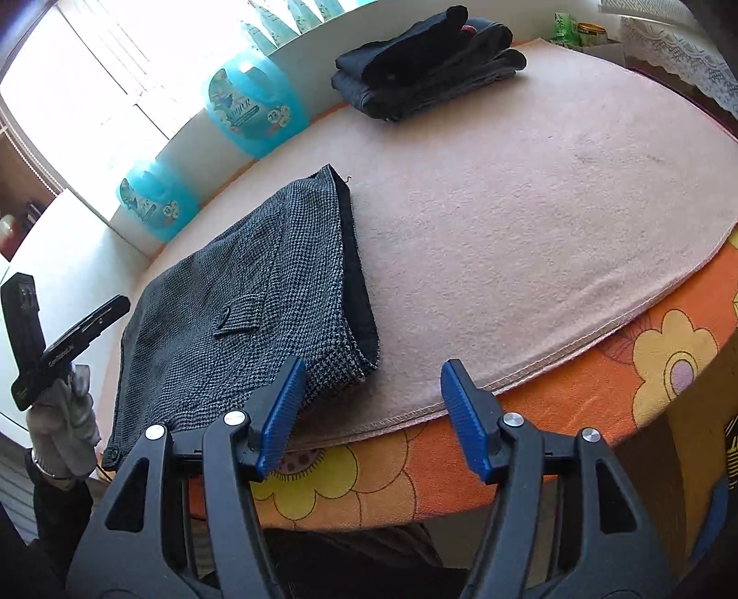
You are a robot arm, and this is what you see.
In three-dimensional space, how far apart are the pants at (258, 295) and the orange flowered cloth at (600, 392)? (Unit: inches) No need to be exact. My estimate is 7 in.
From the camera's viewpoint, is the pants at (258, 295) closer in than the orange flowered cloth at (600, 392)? Nope
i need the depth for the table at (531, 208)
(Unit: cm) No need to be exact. Close to 14 cm.
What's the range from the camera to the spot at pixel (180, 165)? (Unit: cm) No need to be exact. Looks like 49 cm.
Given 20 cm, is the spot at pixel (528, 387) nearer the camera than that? Yep
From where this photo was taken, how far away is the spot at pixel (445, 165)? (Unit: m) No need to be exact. It's 0.20 m away.
